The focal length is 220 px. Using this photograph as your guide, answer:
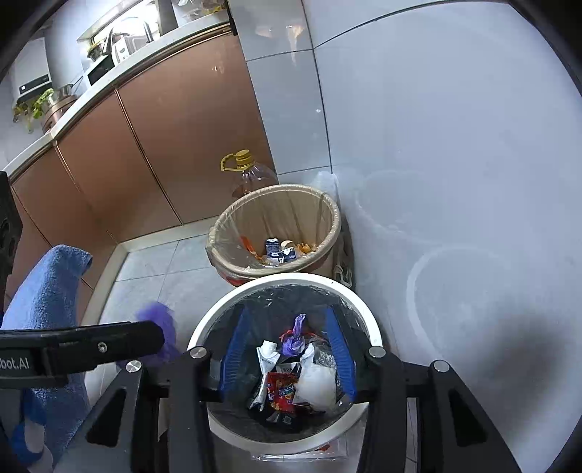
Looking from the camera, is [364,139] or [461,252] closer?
[461,252]

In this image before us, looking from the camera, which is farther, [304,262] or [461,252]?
[304,262]

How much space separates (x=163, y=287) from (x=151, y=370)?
2.808 ft

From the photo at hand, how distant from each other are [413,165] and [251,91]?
59.6 centimetres

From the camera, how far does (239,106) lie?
0.557 meters

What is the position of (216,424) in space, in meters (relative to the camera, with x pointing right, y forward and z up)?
(-0.076, 0.179, -0.185)

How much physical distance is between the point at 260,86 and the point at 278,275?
39.8 cm

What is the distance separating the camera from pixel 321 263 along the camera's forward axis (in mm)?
405

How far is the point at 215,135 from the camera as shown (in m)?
0.623

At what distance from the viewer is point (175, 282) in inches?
31.27

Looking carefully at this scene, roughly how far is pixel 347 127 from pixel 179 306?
29.03 inches

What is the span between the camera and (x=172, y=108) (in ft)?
1.737

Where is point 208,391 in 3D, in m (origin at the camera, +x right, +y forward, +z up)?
(-0.026, 0.061, -0.046)

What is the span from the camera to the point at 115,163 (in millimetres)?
629

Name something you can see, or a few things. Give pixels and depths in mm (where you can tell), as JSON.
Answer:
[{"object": "white tissue", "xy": [315, 385], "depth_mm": 292}, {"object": "blue towel", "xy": [46, 283]}]

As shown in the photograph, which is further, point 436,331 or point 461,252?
point 436,331

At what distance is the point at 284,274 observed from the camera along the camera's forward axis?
34.0 centimetres

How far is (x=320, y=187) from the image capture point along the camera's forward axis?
0.535 m
